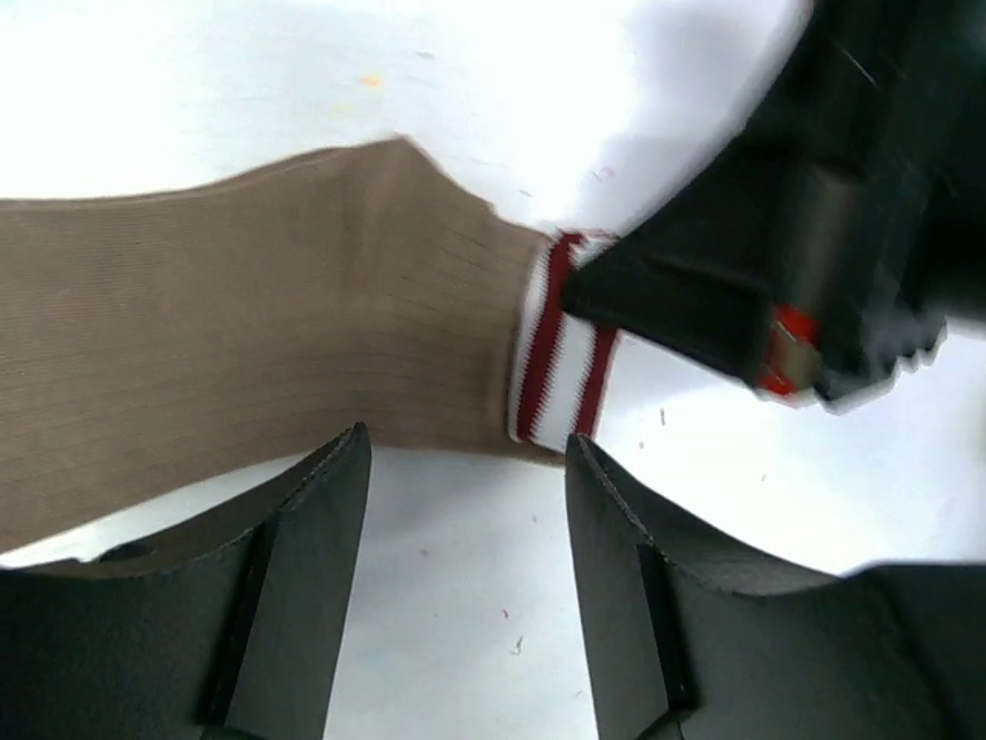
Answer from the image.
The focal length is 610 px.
From the wrist camera's view, toward which side should the ribbed tan fabric at (x=193, y=335) be moved to get in line with the gripper? Right
From the viewpoint of the camera, is the ribbed tan fabric at (x=193, y=335) to the right or left of the red-and-white striped cuff? Left
Does the gripper undershoot the red-and-white striped cuff with its fingertips when it advances 100 millimetres in its pointing direction? (yes/no) No
Would advancing the gripper 14 millimetres along its pointing direction leave the fingertips short of the point level with the ribbed tan fabric at (x=193, y=335)? (yes/no) Yes
